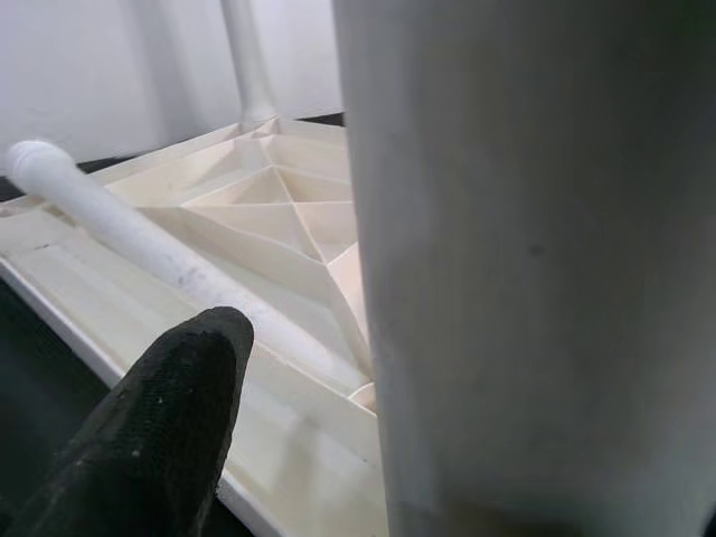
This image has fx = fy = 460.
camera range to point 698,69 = 7.5 cm.
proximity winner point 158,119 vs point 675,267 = Point 675,267.
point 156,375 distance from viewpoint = 7.0 cm.
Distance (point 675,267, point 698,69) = 3.4 cm.
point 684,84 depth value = 7.4 cm.
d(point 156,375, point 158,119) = 60.6 cm.
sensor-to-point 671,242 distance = 8.3 cm.
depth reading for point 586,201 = 8.4 cm.
